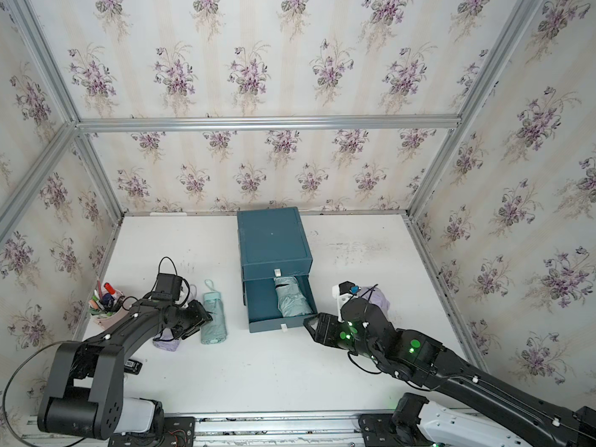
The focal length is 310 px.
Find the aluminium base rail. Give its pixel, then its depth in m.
(290, 433), 0.761 m
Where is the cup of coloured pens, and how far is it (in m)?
(104, 297), 0.878 m
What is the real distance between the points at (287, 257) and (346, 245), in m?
0.401
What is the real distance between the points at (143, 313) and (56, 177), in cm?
56.7
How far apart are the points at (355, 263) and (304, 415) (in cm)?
52.8
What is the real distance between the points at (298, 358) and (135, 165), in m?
0.847
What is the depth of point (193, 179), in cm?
115.6
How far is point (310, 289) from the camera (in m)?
0.857
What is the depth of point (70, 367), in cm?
44.0
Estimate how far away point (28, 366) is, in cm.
42.7
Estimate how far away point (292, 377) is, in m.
0.839
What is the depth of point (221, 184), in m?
1.173
